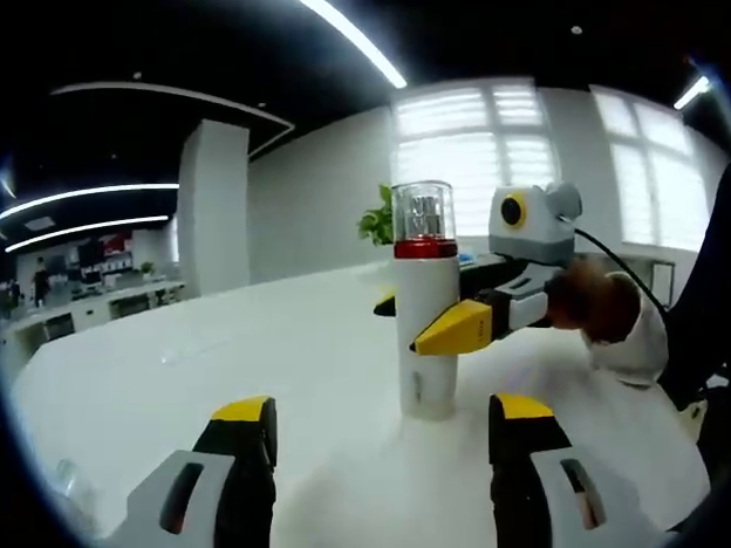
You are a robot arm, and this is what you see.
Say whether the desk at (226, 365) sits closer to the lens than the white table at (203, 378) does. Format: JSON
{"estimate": false}

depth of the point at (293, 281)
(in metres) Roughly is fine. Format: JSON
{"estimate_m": 1.1}

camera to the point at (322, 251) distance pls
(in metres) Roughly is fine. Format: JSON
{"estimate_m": 3.1}

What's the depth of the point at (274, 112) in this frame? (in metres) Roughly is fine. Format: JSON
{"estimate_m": 2.5}

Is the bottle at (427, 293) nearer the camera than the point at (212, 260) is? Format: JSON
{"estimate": true}

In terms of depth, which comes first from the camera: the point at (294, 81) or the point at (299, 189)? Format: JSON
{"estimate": "point at (294, 81)"}

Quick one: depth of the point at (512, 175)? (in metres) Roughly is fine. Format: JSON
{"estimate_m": 1.9}

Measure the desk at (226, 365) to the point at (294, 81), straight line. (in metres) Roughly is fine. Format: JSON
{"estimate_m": 2.8}

